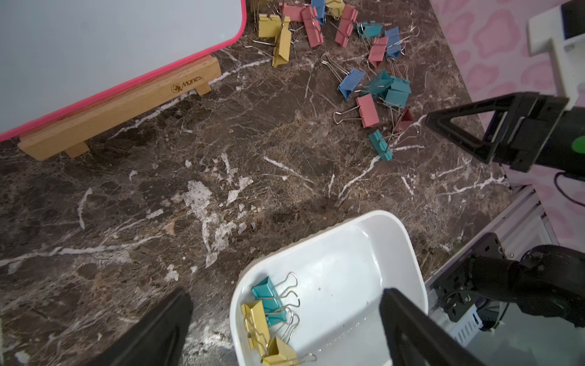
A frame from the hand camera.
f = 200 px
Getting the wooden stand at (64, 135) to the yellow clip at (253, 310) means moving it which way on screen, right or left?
Right.
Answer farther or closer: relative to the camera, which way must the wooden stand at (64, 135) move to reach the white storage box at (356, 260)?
Farther.
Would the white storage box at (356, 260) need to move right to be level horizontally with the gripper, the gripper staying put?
No.
